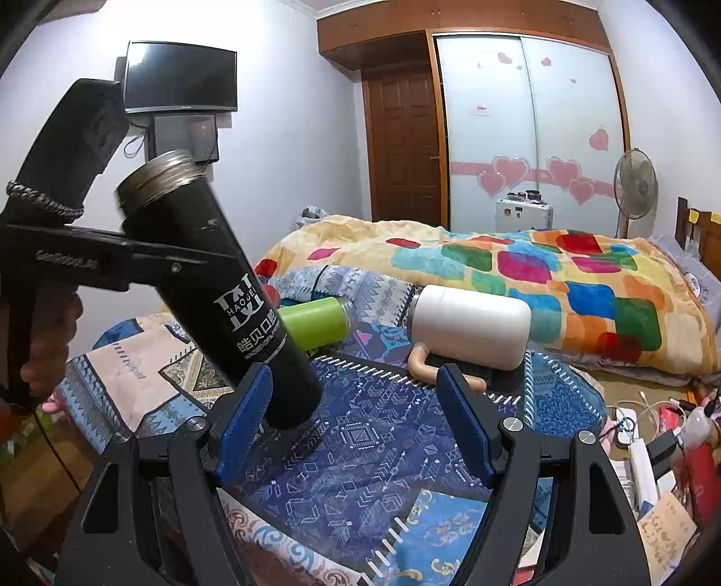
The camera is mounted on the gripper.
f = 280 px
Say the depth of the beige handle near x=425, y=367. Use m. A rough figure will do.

0.29 m.

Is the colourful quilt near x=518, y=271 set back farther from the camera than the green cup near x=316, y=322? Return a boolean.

True

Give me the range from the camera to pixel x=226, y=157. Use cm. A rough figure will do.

138 cm.

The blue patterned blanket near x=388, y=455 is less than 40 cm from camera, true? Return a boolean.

True

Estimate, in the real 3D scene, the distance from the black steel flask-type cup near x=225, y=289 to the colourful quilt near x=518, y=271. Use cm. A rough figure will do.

73 cm.

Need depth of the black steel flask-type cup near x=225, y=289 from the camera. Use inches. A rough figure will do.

6 in.

